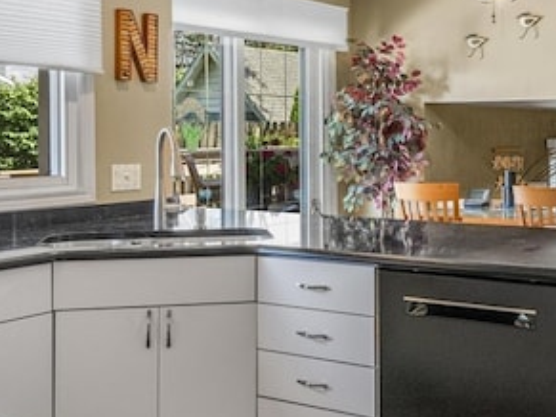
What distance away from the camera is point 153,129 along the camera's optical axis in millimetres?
3757

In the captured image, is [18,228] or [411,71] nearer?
[18,228]

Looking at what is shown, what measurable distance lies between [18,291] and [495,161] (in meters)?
4.32

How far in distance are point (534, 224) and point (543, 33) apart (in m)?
1.30

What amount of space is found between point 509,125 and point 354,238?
156 inches

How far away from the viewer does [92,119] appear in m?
3.52

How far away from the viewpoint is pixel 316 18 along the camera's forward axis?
5.34 metres

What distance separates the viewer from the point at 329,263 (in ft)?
8.58

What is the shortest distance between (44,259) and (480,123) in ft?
13.0

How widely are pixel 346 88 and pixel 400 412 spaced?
3.16 meters

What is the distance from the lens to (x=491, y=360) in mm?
2262

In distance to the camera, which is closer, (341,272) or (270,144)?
(341,272)

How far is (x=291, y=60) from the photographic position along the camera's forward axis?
18.0 ft

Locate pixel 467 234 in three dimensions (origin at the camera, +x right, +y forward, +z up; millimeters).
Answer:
(669, 2912, -94)

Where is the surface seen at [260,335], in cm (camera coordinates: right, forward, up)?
(-5, 283, -41)

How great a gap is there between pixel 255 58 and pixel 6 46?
219cm

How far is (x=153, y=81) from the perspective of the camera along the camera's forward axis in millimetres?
3734

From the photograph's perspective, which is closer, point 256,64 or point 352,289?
point 352,289

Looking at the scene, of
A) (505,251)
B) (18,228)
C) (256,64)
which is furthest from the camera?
(256,64)

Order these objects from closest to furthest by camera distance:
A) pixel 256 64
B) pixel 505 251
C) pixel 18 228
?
pixel 505 251 → pixel 18 228 → pixel 256 64

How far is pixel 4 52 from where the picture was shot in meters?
3.15

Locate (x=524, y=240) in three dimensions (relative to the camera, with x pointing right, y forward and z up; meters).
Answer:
(0.81, 2.69, -0.11)

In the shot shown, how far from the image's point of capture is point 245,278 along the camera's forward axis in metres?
2.83
